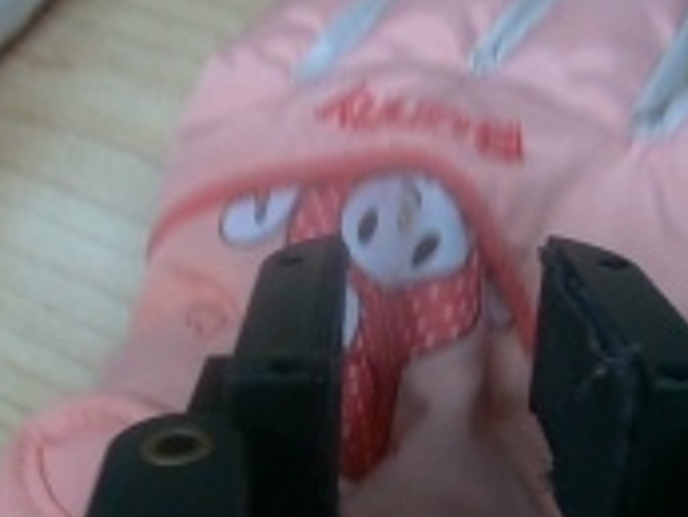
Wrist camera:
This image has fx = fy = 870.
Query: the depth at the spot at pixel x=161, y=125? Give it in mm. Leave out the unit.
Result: 181
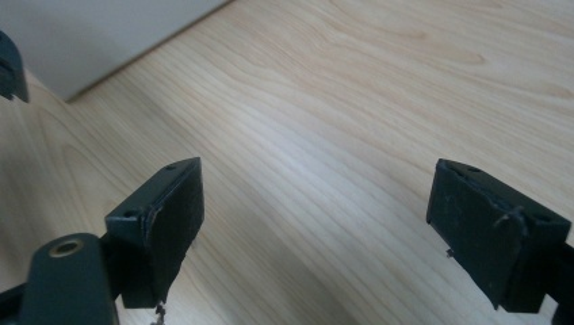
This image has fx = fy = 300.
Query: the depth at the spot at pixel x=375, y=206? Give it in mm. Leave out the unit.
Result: 144
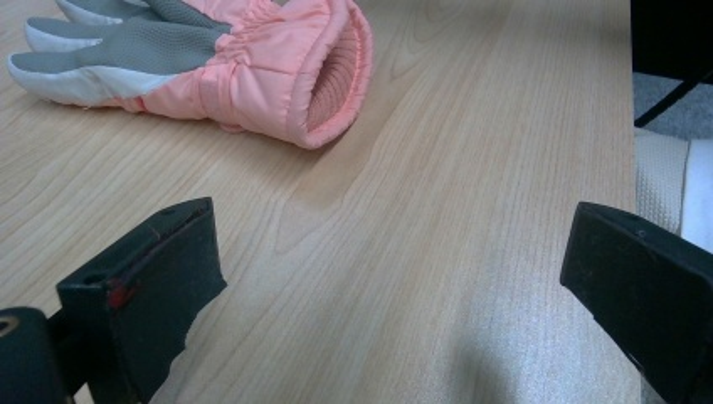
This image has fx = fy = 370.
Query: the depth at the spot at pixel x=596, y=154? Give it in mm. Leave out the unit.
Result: 172
